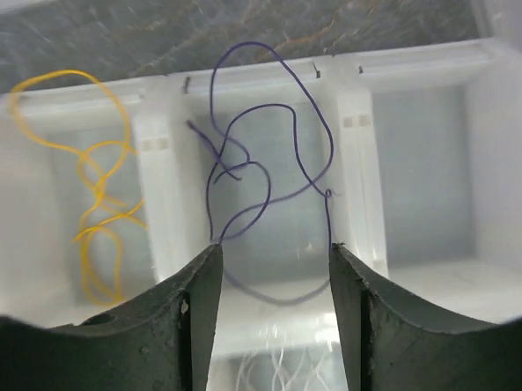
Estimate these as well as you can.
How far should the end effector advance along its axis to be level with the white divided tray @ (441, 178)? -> 4.7 inches in the pointing direction.
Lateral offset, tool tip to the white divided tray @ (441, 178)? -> Should be 5.4 inches to the right.
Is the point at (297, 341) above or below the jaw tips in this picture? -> The point at (297, 341) appears below the jaw tips in the picture.
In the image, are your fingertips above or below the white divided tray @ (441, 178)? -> In the image, the fingertips are below the white divided tray @ (441, 178).
